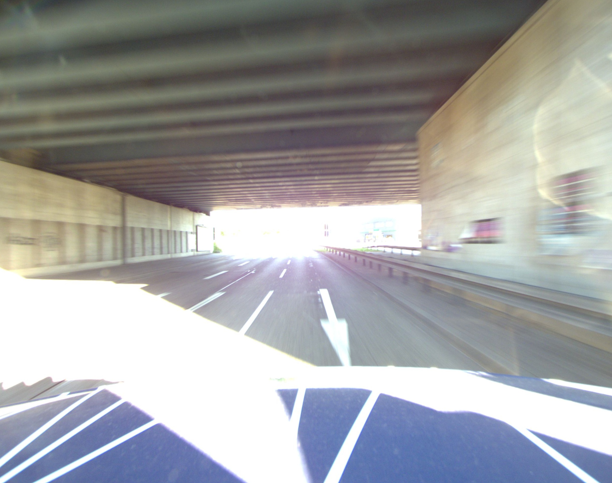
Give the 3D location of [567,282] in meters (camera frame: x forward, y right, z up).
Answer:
(3.21, 3.42, -0.54)

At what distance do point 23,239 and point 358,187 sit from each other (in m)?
16.7

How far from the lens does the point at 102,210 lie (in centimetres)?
1390

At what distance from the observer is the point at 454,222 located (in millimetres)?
5631

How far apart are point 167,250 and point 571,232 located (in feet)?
73.9

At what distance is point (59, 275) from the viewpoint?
1142cm

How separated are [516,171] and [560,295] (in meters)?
1.97

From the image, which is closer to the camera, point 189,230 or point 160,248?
point 160,248

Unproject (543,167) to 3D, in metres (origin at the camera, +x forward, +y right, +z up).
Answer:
(3.59, 3.46, 1.08)

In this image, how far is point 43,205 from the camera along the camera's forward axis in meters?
10.8

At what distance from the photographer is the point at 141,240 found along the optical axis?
1716 cm

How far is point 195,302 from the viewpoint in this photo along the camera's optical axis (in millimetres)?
7139

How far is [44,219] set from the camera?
10832 millimetres

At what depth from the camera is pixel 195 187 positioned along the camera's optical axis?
52.9ft

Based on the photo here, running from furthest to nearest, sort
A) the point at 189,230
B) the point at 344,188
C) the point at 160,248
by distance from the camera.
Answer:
the point at 189,230 → the point at 160,248 → the point at 344,188

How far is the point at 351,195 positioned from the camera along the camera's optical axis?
19.2 m

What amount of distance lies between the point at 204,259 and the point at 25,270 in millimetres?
11680

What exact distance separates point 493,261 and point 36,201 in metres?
16.2

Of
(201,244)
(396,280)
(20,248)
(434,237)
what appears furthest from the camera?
(201,244)

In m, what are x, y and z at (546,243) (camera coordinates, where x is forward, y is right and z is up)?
(3.54, 3.48, -0.03)

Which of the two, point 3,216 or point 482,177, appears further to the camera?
point 3,216

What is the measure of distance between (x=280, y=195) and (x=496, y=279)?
54.4 ft

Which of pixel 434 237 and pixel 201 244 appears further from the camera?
pixel 201 244
